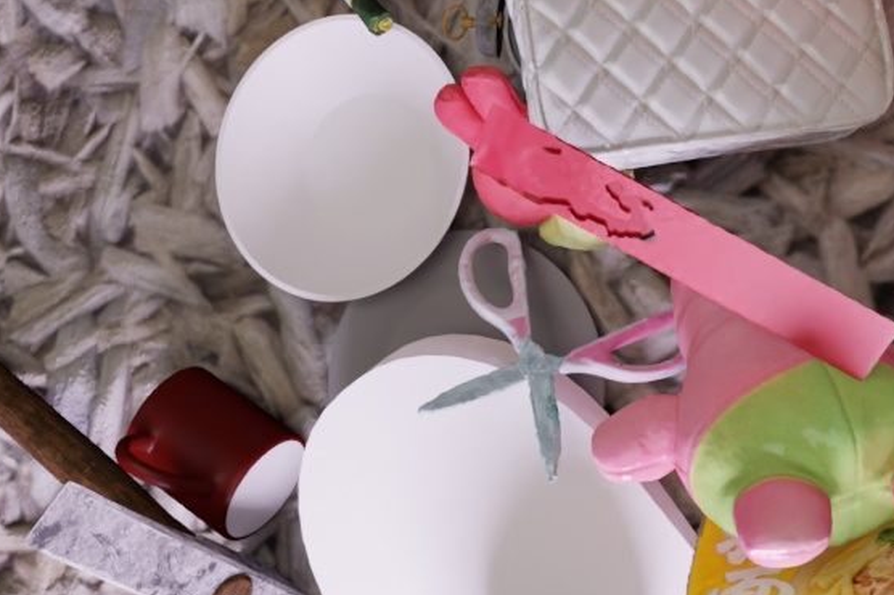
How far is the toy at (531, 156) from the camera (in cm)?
83.1
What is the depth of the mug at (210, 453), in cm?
87.9
